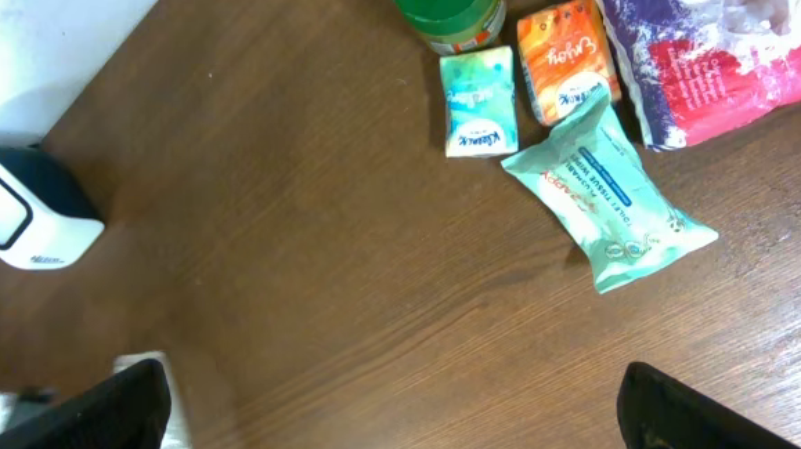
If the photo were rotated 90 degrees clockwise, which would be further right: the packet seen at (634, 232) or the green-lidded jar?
the green-lidded jar
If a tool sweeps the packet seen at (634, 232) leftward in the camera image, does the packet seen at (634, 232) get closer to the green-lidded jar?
yes
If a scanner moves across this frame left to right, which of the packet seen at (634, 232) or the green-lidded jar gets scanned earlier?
the green-lidded jar
